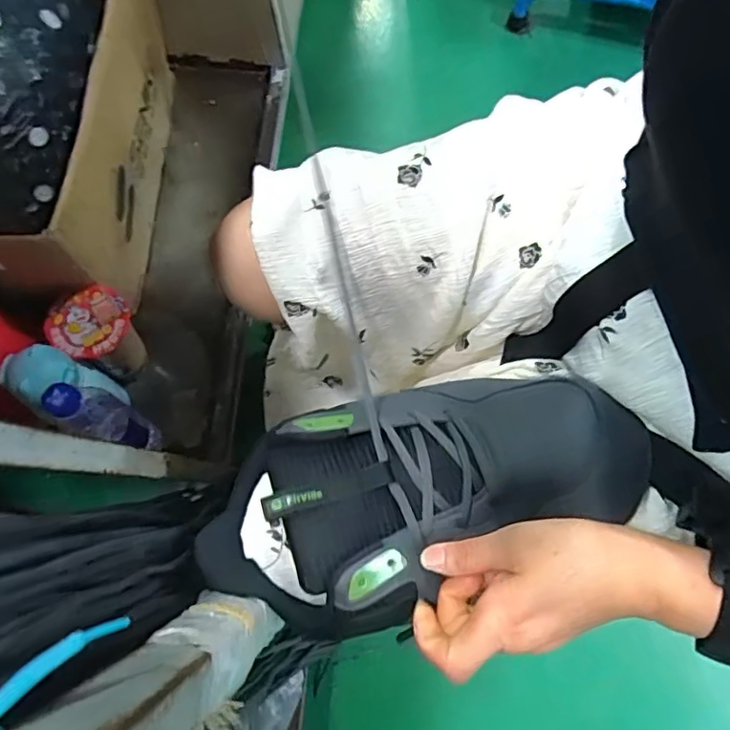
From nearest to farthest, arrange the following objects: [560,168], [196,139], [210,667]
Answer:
[210,667], [560,168], [196,139]

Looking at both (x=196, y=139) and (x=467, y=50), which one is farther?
(x=467, y=50)

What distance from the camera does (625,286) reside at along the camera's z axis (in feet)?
1.175

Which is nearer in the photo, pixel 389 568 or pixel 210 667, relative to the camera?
pixel 210 667

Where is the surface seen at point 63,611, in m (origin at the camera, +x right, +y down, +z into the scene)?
(-0.124, 0.101, 0.238)

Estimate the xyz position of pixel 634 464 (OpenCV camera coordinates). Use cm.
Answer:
(17.0, 6.3, 36.3)

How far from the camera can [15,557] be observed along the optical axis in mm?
242

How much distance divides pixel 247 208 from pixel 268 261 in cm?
5.7

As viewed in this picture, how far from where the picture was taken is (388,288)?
0.442 metres

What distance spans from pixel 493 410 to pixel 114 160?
21.64 inches

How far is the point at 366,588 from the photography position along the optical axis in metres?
0.332

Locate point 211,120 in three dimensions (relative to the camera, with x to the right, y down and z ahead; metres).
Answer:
(-0.233, -0.370, 0.876)

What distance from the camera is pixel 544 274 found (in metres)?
0.420

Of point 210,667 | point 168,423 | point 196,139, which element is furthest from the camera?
point 196,139

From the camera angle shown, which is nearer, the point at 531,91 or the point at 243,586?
the point at 243,586

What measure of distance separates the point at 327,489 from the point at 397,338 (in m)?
0.178

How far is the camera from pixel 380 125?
1.032 metres

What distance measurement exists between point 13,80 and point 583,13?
0.905 m

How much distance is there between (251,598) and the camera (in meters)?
0.369

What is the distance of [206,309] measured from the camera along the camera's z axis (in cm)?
80.8

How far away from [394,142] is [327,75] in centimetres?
16.1

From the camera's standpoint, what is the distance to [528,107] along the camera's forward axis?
0.449 metres

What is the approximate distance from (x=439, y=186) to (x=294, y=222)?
10.7cm
